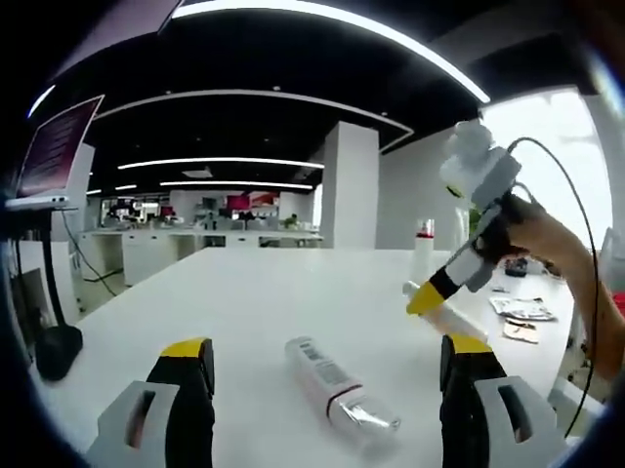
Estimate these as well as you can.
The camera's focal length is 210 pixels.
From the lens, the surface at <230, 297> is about 33.2 cm away.
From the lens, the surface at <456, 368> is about 6.6 cm away.
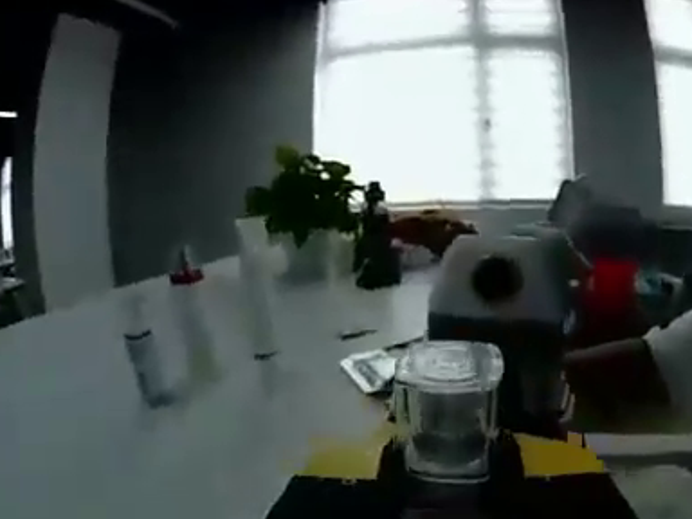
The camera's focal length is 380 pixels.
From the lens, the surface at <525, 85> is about 185.0 cm away.
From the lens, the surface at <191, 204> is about 251.1 cm away.
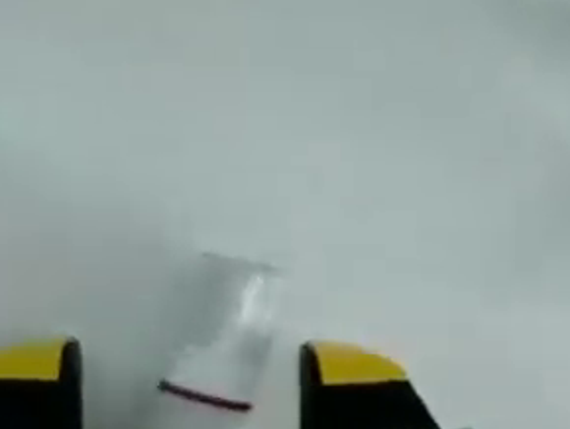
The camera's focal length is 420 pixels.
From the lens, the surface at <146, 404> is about 12.6 cm away.
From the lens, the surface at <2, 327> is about 12.4 cm away.
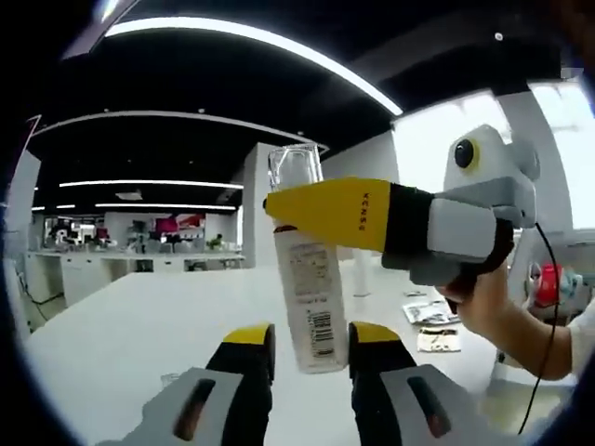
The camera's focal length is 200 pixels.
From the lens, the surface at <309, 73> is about 164.3 cm away.
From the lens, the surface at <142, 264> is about 213.1 cm away.
